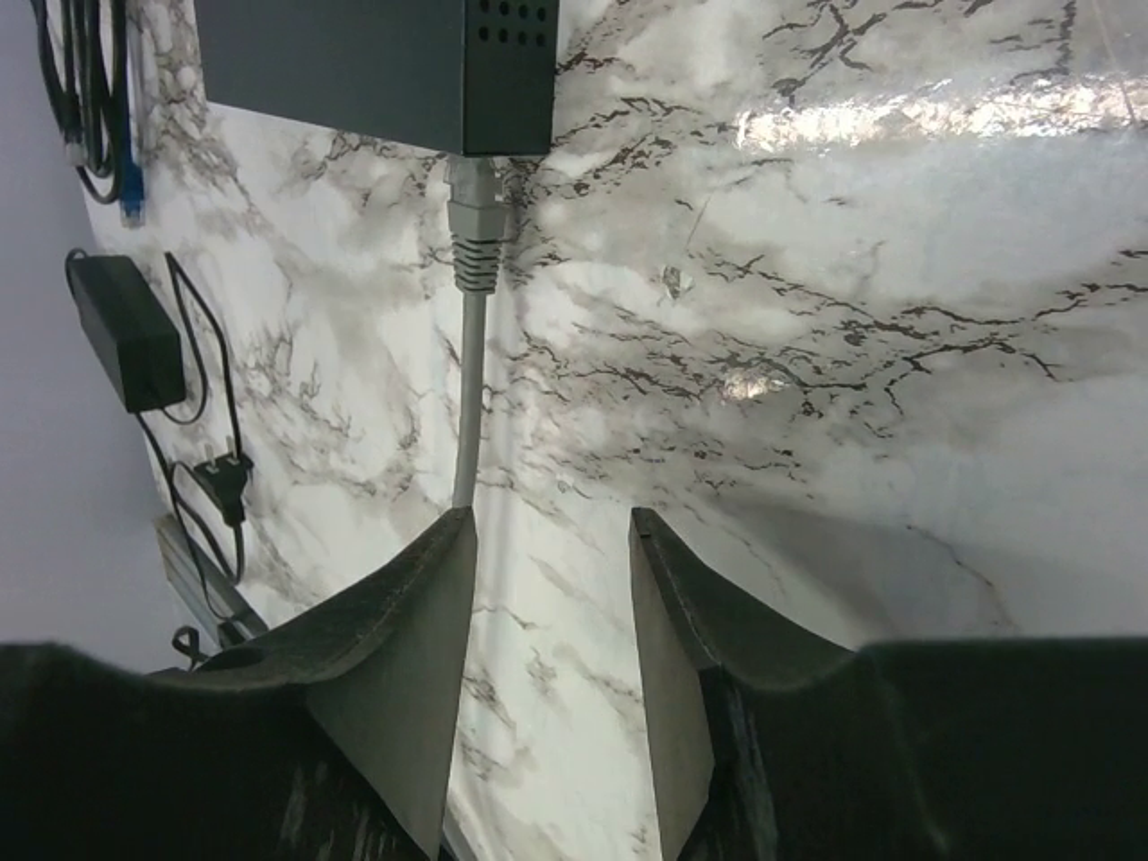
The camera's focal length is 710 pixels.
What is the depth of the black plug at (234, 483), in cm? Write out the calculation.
Physical size: about 2.4 cm
Endpoints: (211, 499), (248, 474)
Size in pixels = sqrt((248 - 211)^2 + (499 - 474)^2) = 45 px
Depth = focal length * physical size / size in pixels = 710 * 2.4 / 45 = 37.9 cm
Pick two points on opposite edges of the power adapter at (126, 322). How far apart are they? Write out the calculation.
Physical size: about 12.0 cm
Endpoints: (91, 256), (170, 405)
Size in pixels = sqrt((170 - 91)^2 + (405 - 256)^2) = 169 px
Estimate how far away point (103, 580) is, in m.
0.68
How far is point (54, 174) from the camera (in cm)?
56.0
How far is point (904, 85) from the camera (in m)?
0.11
